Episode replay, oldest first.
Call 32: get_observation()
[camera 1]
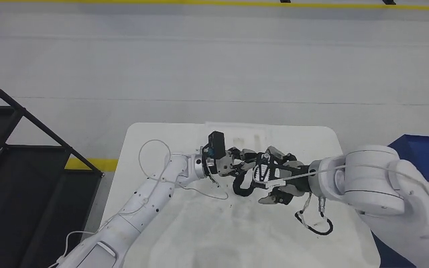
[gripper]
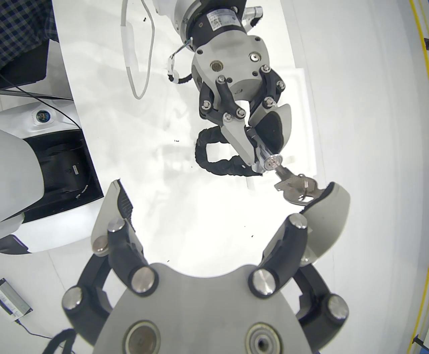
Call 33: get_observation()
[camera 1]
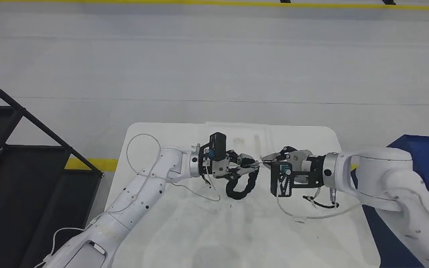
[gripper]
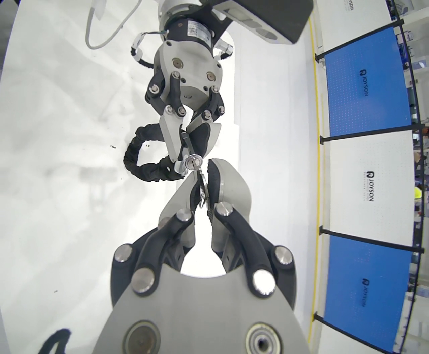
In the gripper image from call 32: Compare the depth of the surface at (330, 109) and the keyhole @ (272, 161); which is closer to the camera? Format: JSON {"answer": "keyhole @ (272, 161)"}
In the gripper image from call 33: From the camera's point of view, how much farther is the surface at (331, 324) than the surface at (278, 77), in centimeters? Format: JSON {"answer_cm": 36}
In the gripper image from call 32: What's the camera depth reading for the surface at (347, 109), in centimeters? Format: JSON {"answer_cm": 124}
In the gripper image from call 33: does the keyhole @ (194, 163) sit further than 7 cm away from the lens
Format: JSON {"answer": true}
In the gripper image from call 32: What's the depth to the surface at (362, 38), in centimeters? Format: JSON {"answer_cm": 122}
